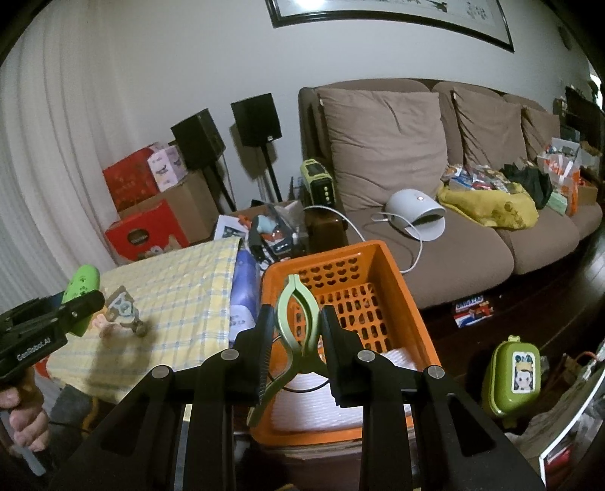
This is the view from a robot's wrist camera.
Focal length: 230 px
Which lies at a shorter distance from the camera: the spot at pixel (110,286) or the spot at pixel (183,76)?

The spot at pixel (110,286).

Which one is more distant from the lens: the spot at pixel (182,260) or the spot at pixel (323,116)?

The spot at pixel (323,116).

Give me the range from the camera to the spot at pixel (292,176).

About 116.0 cm.

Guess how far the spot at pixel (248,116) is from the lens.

About 84.6 cm.

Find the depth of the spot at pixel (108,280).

About 52.5 cm.

